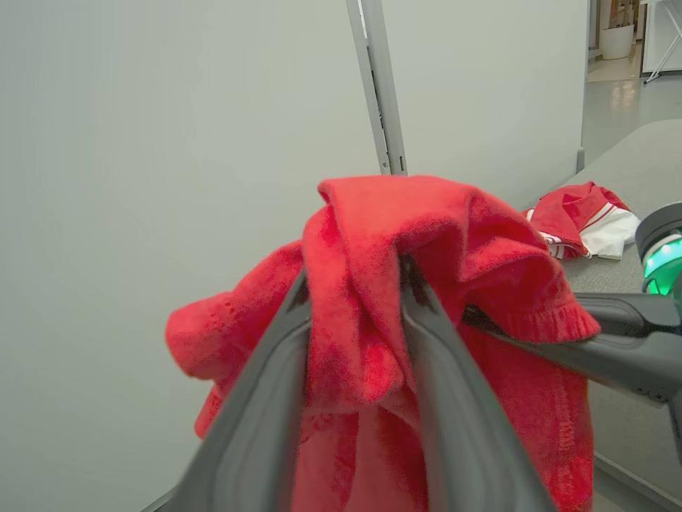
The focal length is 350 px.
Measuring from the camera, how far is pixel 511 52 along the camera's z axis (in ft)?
3.112

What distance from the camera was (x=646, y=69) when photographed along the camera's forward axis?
320.1 centimetres

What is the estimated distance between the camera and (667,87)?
290.8 centimetres

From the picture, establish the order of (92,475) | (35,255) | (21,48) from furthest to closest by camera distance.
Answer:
(92,475)
(35,255)
(21,48)

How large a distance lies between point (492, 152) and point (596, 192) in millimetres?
497

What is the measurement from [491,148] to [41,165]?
103.9 centimetres

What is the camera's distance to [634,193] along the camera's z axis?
2.236ft

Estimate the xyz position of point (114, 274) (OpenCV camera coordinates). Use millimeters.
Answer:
(-381, 32, 583)

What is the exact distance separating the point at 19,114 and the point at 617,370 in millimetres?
676

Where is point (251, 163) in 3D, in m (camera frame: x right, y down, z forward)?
(-0.166, -0.173, 0.661)

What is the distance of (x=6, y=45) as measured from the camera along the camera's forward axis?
0.428 metres

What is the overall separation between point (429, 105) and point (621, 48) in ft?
15.223

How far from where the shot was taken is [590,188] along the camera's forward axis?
1.920 feet

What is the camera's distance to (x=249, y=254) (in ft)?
2.316

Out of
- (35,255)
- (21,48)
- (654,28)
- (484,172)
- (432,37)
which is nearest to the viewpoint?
(21,48)

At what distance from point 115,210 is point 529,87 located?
1135 millimetres

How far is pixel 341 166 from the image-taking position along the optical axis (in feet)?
2.533

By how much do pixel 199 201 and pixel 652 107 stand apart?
3.609 meters

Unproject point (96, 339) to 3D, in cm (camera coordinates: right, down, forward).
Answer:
(-42.4, 14.5, 59.3)

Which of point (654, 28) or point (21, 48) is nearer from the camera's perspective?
point (21, 48)

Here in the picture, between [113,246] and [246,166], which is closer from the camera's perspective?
[113,246]

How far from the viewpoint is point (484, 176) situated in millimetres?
1036

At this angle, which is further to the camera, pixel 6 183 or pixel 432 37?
pixel 432 37
